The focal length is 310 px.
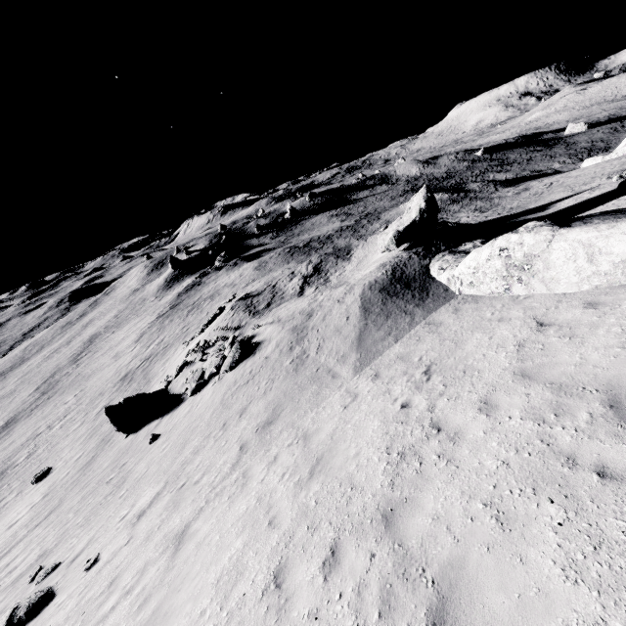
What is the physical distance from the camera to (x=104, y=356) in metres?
46.8

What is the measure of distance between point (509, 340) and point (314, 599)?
7186 mm

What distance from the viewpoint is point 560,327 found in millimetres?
7555

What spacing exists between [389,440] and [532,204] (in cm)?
2749

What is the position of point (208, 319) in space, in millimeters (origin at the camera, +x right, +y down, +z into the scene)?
(-9958, 608, 29922)

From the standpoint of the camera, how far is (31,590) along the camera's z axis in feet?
34.7

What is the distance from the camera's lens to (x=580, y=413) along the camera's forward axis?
511cm

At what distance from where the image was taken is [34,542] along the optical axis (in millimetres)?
14227

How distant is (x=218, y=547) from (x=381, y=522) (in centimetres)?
414

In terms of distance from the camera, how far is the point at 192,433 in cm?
1428

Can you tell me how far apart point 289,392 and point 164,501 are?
5.48 m

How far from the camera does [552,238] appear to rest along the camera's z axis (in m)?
9.28

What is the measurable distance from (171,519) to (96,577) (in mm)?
2382

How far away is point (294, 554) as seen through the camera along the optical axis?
5746mm

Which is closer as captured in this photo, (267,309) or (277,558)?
(277,558)

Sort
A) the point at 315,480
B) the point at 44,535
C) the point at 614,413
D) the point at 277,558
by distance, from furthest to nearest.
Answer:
the point at 44,535 > the point at 315,480 > the point at 277,558 > the point at 614,413

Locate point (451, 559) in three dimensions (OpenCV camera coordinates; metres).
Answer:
(1.86, 3.32, 4.21)

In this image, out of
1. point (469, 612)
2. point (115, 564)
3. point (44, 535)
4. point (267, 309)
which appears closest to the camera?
point (469, 612)

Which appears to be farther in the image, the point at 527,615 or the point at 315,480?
the point at 315,480

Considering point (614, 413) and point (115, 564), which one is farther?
point (115, 564)

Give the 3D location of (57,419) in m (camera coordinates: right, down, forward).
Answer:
(-28.40, 11.78, 34.75)

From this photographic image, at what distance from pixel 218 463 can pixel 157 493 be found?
106 inches

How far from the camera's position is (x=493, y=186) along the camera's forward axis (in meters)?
45.8
